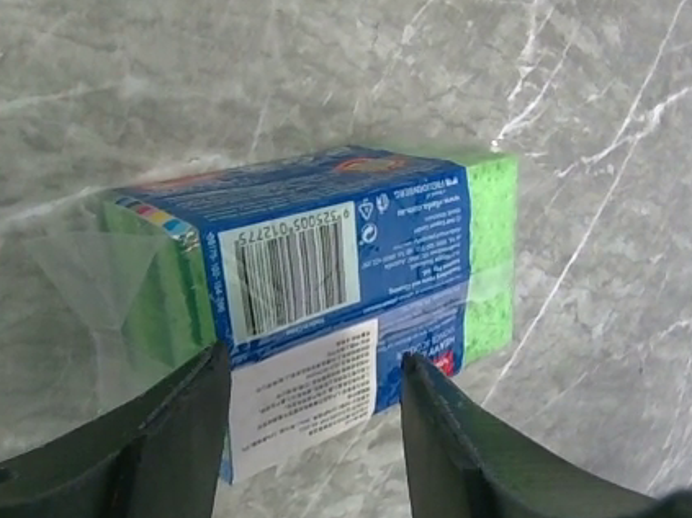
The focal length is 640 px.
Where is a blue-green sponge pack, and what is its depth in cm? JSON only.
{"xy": [336, 260], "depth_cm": 17.0}
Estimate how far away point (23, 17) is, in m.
0.168
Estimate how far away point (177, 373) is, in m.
0.126
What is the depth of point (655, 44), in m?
0.371
